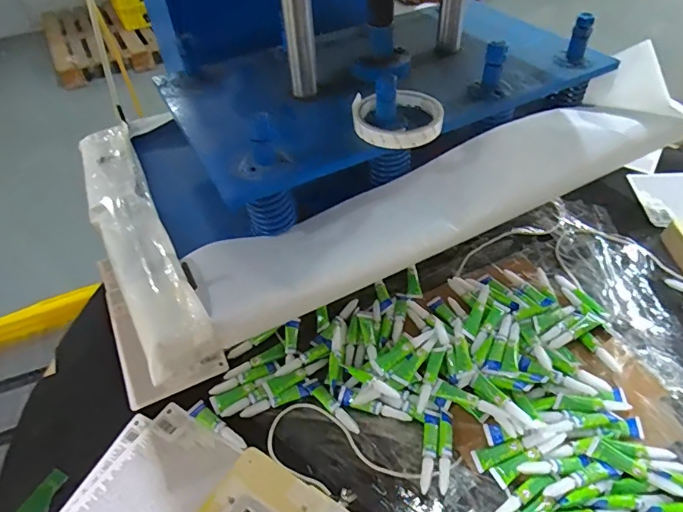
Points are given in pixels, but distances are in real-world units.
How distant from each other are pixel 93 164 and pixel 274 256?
0.309 m

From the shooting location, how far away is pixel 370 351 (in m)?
0.539

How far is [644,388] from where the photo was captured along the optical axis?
50.3cm

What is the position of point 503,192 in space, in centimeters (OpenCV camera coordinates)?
(17.2, -6.8, 49.4)

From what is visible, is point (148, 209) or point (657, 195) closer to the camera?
point (148, 209)

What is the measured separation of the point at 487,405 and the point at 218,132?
0.395 meters

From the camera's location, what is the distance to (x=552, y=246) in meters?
0.660

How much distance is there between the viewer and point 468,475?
0.457 m

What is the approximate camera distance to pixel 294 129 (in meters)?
0.502

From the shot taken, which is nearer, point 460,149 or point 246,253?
point 246,253

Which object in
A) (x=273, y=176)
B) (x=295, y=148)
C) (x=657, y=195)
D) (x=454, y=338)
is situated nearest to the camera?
(x=273, y=176)

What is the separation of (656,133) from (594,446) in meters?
0.390

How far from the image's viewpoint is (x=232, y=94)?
53.4 centimetres

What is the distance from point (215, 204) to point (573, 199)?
543 mm

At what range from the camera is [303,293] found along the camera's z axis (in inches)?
17.35

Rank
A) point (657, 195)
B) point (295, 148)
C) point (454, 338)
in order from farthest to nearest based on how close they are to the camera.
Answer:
point (657, 195)
point (454, 338)
point (295, 148)

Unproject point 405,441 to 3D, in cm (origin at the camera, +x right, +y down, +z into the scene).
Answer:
(6.7, 19.2, 48.4)

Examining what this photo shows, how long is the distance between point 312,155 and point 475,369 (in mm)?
288

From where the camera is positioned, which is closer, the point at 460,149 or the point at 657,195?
the point at 460,149

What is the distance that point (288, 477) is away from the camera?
436 millimetres

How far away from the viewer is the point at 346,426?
0.495 metres

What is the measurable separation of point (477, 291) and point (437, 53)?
309 millimetres

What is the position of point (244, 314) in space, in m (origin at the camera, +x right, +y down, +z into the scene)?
(-0.088, 0.053, 0.420)
